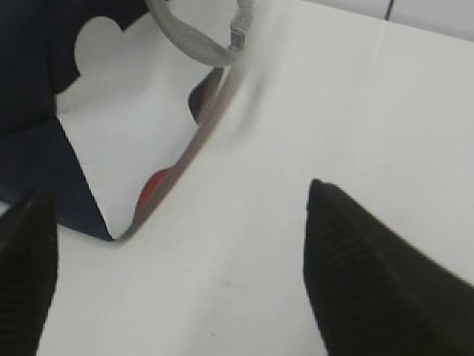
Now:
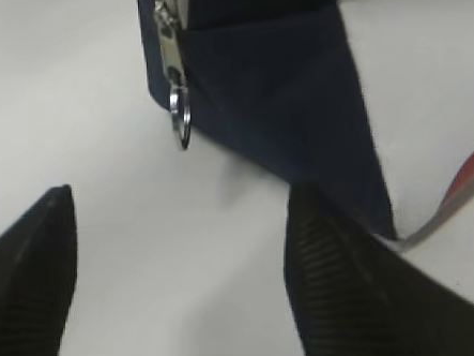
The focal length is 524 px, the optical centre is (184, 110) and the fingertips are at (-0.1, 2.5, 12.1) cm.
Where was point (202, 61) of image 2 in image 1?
out of view
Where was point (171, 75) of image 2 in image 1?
out of view
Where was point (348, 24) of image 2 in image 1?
[64, 125]
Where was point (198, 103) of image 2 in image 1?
out of view
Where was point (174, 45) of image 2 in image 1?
out of view
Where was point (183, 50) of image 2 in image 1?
out of view
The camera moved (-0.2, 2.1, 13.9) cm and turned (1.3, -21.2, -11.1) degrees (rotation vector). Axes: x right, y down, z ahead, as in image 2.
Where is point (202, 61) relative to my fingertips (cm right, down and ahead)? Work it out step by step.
In image 1: out of view, so can't triangulate
Estimated depth ≈ 17.0 cm
Right of the camera = (x − centre x) × depth / focal length = (202 − 184) × 17.0 / 524 = 0.6 cm
Down from the camera = (y − centre y) × depth / focal length = (61 − 110) × 17.0 / 524 = -1.6 cm
Offset = (right, down, depth) − fingertips = (0.6, -1.6, 17.0) − (-0.1, 2.5, 12.1) = (0.7, -4.1, 4.9) cm
Would the fingertips close on that exact spot? no
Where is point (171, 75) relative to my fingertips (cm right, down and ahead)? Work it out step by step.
In image 1: out of view, so can't triangulate
Estimated depth ≈ 18.4 cm
Right of the camera = (x − centre x) × depth / focal length = (171 − 184) × 18.4 / 524 = -0.5 cm
Down from the camera = (y − centre y) × depth / focal length = (75 − 110) × 18.4 / 524 = -1.2 cm
Offset = (right, down, depth) − fingertips = (-0.5, -1.2, 18.4) − (-0.1, 2.5, 12.1) = (-0.4, -3.7, 6.3) cm
Would the fingertips close on that exact spot? no
